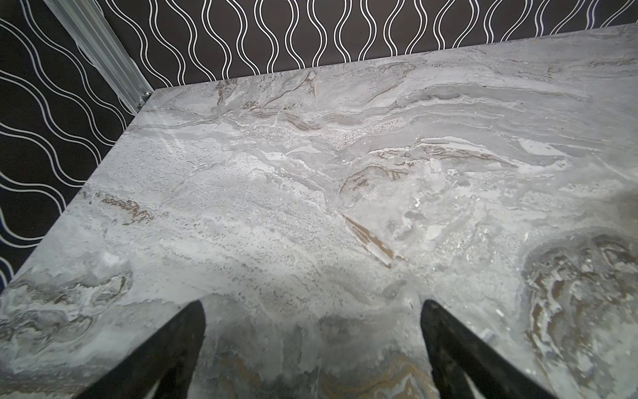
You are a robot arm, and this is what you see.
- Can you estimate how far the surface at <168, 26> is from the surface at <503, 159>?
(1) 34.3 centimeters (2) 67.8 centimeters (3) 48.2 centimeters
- 3
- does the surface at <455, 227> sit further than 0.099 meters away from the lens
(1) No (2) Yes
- 2
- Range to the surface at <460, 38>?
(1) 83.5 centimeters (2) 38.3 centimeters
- 2
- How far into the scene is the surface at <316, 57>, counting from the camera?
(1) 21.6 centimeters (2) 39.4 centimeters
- 2
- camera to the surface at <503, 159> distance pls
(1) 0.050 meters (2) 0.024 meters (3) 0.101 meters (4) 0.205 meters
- 4
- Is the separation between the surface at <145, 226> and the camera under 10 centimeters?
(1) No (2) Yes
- 1
